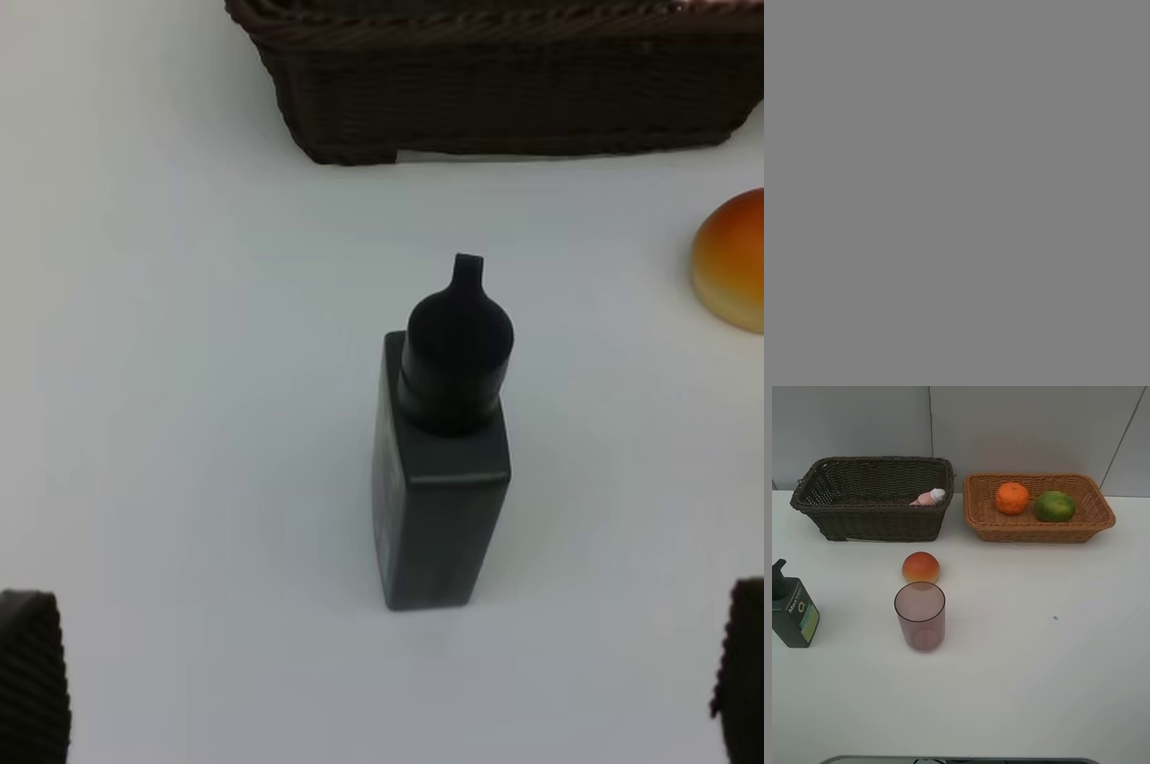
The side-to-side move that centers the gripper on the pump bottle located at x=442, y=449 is 2 cm to the right.
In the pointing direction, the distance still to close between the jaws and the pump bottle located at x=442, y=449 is 15 cm.
